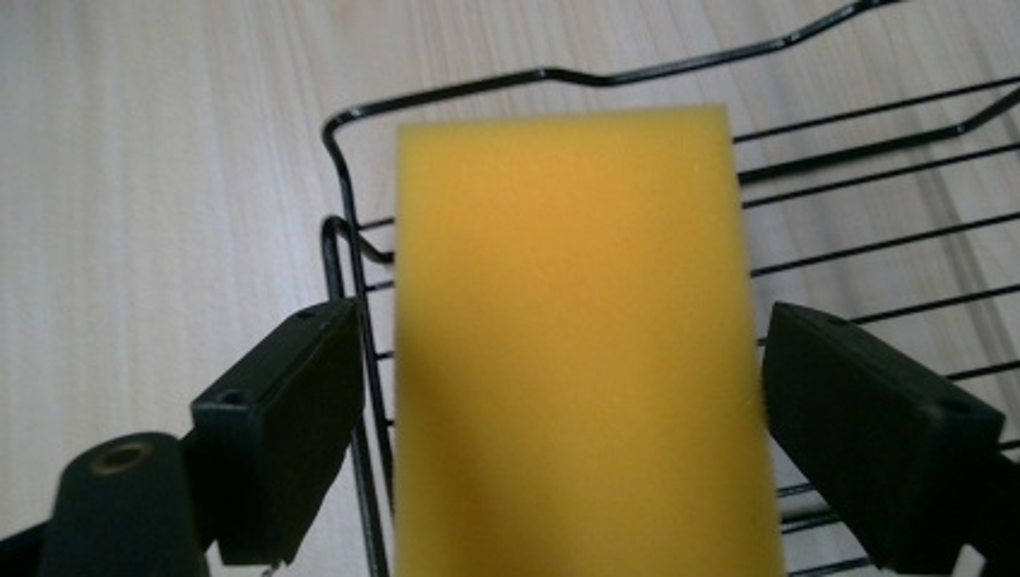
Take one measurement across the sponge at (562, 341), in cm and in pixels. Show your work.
Actual span: about 6.2 cm
Endpoints: (398, 341), (754, 341)
Span in pixels = 754 - 398 = 356 px
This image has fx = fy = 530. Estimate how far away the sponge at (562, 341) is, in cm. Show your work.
Depth = focal length * actual span / span in pixels = 530 * 6.2 / 356 = 9.2 cm
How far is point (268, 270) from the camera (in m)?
0.178
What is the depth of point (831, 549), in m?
0.150
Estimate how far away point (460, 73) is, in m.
0.188
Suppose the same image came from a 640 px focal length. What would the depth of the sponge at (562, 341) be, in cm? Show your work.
Depth = focal length * actual span / span in pixels = 640 * 6.2 / 356 = 11.1 cm
